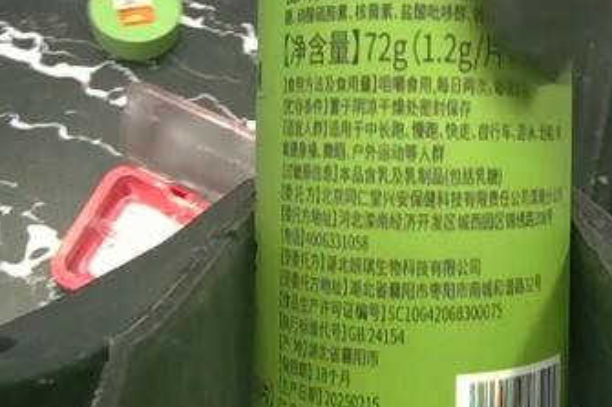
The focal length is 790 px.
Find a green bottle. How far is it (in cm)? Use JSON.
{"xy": [413, 130], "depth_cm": 10.0}
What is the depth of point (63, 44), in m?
0.437
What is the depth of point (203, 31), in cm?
46.9
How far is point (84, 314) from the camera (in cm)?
8.5
